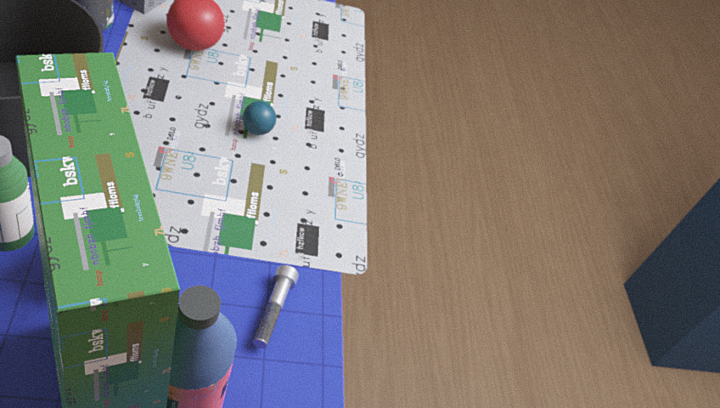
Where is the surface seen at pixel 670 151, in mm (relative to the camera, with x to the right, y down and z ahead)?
(1169, -197, 2643)

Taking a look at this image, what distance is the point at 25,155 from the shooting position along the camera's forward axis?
0.734m

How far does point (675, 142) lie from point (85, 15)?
2435 millimetres

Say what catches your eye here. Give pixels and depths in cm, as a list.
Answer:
- box [98,235]: 36.0 cm
- bottle [200,351]: 51.9 cm

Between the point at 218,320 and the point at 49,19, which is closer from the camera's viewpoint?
the point at 218,320

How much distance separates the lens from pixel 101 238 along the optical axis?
0.359m

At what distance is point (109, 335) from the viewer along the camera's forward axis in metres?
0.359

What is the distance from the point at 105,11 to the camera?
0.925 metres

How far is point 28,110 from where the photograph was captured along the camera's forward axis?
40.4 cm

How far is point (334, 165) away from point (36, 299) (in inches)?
15.00

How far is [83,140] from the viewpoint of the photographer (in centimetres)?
39.9

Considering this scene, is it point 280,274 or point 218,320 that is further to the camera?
point 280,274

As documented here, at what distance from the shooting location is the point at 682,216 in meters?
2.402

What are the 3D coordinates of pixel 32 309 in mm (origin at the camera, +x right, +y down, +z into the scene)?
(-308, 100, 661)

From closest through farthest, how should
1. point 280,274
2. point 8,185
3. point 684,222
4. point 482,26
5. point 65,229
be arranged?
1. point 65,229
2. point 8,185
3. point 280,274
4. point 684,222
5. point 482,26

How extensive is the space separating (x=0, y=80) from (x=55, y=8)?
0.113 metres

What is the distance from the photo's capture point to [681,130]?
108.69 inches

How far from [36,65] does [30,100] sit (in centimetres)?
3.3
